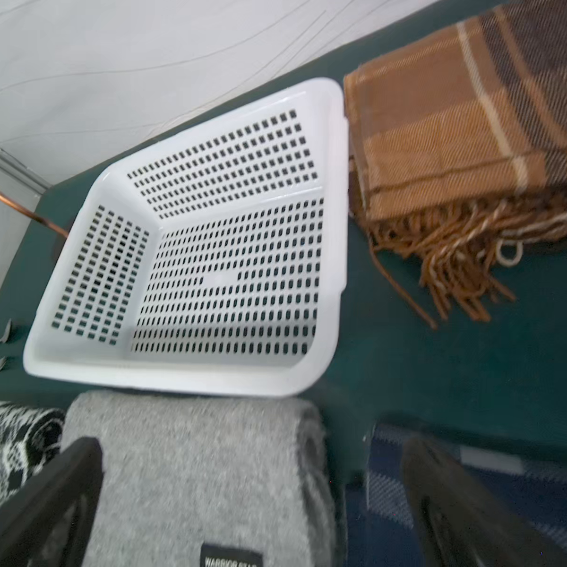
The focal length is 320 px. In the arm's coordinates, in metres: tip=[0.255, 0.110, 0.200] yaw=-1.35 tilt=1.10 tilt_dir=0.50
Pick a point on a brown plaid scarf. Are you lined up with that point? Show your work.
Brown plaid scarf: pixel (525, 116)
Spot straight below the gripper: (359, 486)
Error right in the image ≈ 0.181 m
Error up in the image ≈ 0.236 m
Image right, in the arm's axes = (cos(yaw), sin(yaw)) = (cos(-1.35), sin(-1.35)) = (0.219, -0.976)
Image up, in the arm's axes = (-sin(yaw), cos(yaw)) = (0.976, 0.219)
Move = error right × image right + error up × image up = 0.181 × (0.219, -0.976) + 0.236 × (0.976, 0.219) = (0.270, -0.125) m
Goal = tip + move = (0.255, 0.110) + (0.270, -0.125) = (0.525, -0.015) m
Distance to move = √(0.270² + (-0.125)²) = 0.298 m
Lined up (within 0.02 m)? 0.298 ≥ 0.02, so no
